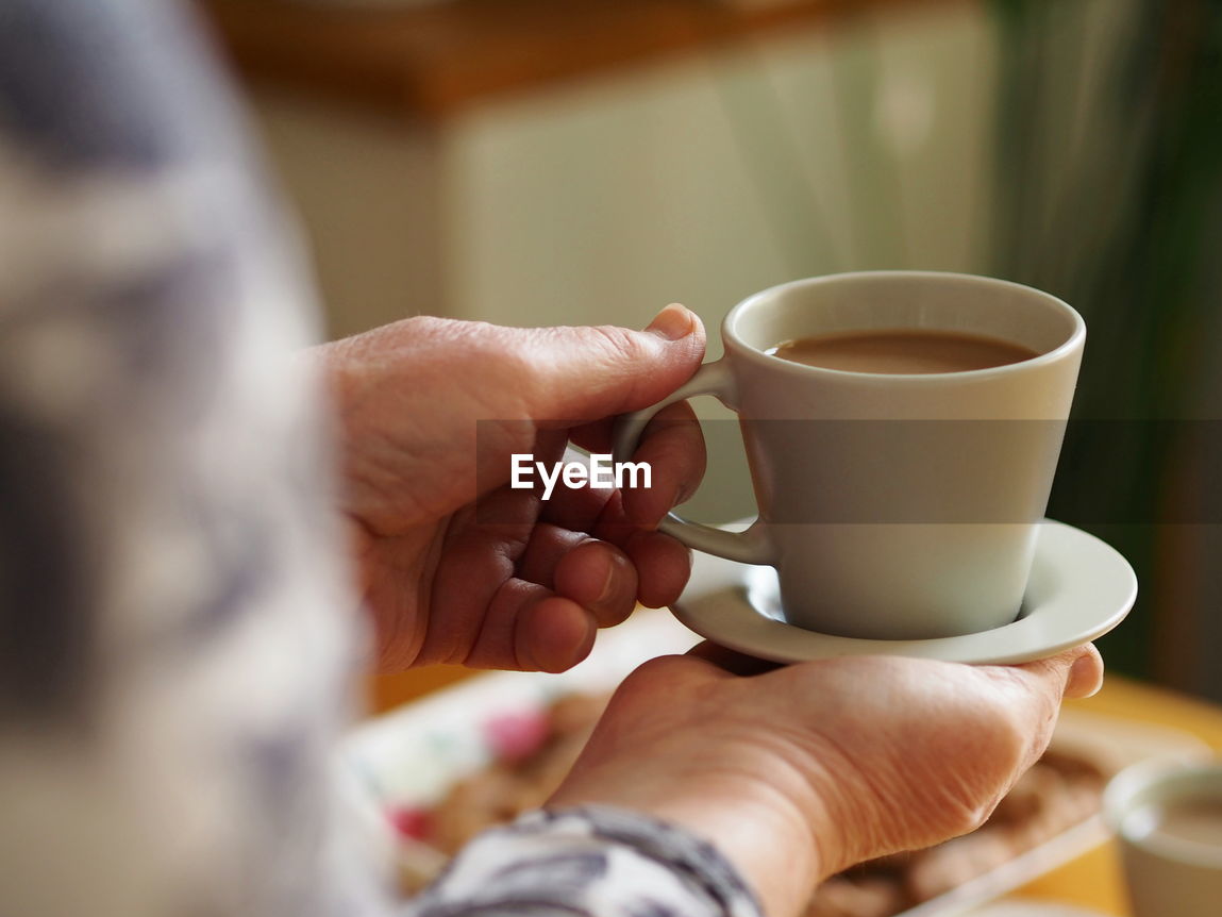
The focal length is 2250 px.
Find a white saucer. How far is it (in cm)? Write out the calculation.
Position in the image: (1039, 631)
Endpoints: (680, 618), (1133, 598)
Size in pixels = √((1133 - 680)² + (618 - 598)²) = 453 px
True size ≈ 11.7 cm
Depth = focal length · true size / size in pixels = 2250 · 11.7 / 453 = 58.1 cm
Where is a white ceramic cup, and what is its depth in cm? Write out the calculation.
Position in the image: (892, 451)
Endpoints: (700, 549), (1084, 336)
Size in pixels = √((1084 - 700)² + (549 - 336)²) = 439 px
True size ≈ 10.8 cm
Depth = focal length · true size / size in pixels = 2250 · 10.8 / 439 = 55.4 cm
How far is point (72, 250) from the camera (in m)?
0.348
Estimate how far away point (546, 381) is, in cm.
59.0
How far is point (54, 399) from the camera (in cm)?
34.8
